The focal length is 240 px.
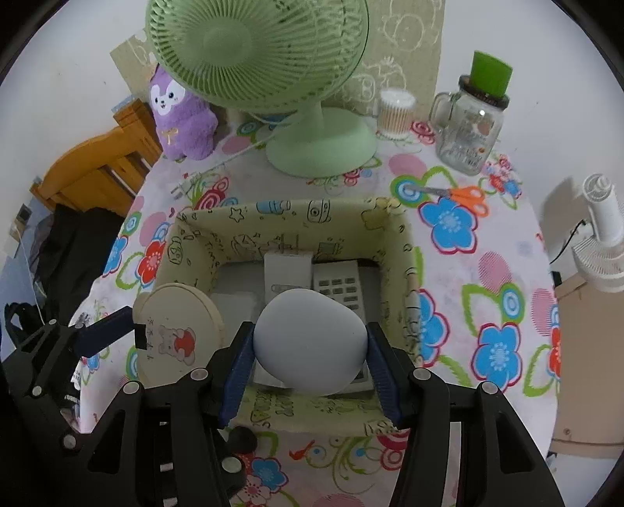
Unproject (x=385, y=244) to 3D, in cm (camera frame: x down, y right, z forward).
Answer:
(-1.9, 6.3, 19.2)

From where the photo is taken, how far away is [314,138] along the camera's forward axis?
1.030 ft

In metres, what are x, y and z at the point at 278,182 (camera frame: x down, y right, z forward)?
(-0.117, -0.044, 0.318)

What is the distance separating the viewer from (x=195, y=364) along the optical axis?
12.1 centimetres

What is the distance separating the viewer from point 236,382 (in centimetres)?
8.0

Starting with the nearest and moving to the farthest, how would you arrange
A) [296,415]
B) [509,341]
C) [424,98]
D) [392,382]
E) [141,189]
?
[392,382]
[296,415]
[509,341]
[424,98]
[141,189]

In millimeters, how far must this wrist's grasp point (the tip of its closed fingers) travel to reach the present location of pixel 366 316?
100

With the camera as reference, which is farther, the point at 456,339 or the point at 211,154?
the point at 211,154

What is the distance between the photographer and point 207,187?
0.337 meters

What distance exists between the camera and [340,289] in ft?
0.699

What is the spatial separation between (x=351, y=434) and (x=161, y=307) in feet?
0.451

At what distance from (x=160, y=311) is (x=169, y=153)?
380mm

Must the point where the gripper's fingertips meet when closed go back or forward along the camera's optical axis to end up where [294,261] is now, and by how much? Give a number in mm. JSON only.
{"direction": "forward", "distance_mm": 64}

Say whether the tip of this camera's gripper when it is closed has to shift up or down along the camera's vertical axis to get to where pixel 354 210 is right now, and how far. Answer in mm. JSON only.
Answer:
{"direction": "up", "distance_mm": 78}

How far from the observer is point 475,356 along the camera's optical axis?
0.193 meters

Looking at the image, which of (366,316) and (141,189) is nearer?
(366,316)

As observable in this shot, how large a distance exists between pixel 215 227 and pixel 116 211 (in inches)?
32.87

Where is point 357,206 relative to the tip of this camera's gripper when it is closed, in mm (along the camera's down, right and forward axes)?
(-80, 33, 38)

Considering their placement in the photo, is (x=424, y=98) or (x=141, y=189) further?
(x=141, y=189)

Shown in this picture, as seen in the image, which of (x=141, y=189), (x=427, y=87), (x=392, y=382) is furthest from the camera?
(x=141, y=189)

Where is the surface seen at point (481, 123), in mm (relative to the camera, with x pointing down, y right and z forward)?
(-179, 215, 202)

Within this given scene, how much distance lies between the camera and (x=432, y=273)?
9.31 inches

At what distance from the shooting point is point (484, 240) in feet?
0.795

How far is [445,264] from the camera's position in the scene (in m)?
0.238

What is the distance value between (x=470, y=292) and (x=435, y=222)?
95 millimetres

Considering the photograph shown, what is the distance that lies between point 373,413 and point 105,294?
41.2 centimetres

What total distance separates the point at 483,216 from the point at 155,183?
0.551 meters
